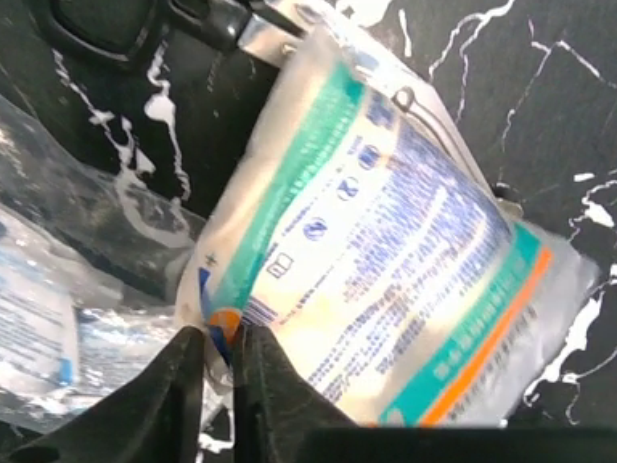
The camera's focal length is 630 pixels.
Operator: Measure the white pouch at (381,261) to point (10,10), straight line. Use a full sentence.
Robot: The real-world distance between the white pouch at (381,261) and point (10,10) is approximately 0.103 metres.
Operator: Need to know the nearer one: point (542,269) or point (180,320). Use a full sentence.
Robot: Checking point (542,269) against point (180,320), the one with less depth is point (180,320).
Operator: distance camera point (502,176)
Use a full sentence.
Robot: The camera is separated from point (502,176) by 0.189 metres.
Operator: Point (103,150) — depth? Use a full sentence.
Robot: From the viewpoint of this photo, point (103,150) is 0.160 metres away.
Operator: 0.07 metres: is the white pouch at (381,261) farther than that from the camera? Return a boolean.
Robot: True
